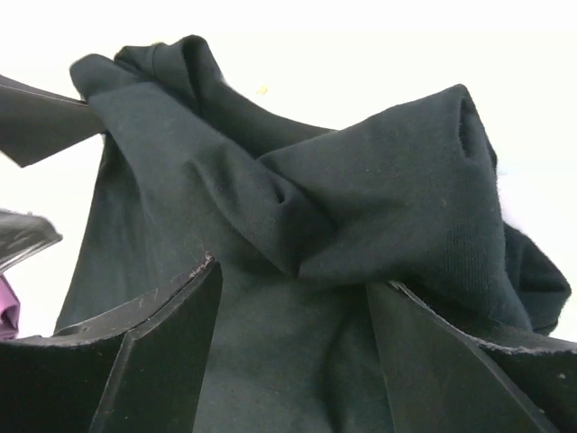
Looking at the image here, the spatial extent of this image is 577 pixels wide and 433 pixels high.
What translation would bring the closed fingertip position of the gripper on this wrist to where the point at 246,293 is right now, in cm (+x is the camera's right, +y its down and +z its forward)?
(-2.1, 1.4, 1.0)

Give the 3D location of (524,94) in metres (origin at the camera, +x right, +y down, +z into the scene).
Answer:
(0.076, -0.043, 0.117)

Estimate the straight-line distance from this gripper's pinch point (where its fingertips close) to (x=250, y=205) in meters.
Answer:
0.032

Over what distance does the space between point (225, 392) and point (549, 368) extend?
16.2cm

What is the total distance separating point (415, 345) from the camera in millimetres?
93

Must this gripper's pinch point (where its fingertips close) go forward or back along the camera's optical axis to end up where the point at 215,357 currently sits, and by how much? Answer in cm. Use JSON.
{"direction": "forward", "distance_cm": 2.8}

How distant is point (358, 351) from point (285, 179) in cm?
7.4

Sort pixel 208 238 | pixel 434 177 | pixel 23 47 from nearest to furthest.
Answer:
pixel 434 177, pixel 208 238, pixel 23 47

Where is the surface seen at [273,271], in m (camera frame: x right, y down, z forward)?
(-0.009, 0.021, 0.150)

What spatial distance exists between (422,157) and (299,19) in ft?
0.313

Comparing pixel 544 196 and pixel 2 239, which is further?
pixel 2 239

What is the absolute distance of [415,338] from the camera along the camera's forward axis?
9.3cm

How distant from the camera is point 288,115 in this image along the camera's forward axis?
0.561 feet

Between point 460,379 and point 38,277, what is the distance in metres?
0.452

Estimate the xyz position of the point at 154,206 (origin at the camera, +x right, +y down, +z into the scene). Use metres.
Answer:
(-0.073, -0.008, 0.184)

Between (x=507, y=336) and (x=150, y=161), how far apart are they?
0.155 metres

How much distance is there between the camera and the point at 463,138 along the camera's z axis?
0.359ft

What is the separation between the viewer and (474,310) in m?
0.099

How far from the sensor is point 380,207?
117 millimetres

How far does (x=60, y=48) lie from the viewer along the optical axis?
0.948ft

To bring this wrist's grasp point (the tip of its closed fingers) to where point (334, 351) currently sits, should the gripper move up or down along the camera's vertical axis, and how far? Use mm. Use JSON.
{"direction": "down", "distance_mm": 35}

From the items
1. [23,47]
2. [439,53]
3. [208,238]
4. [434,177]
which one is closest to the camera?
[434,177]

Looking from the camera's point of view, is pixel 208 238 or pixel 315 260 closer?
pixel 315 260

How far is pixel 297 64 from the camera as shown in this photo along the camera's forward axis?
0.539 ft

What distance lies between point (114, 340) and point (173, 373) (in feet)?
0.109

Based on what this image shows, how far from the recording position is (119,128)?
179 mm

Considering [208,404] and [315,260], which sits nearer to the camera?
[315,260]
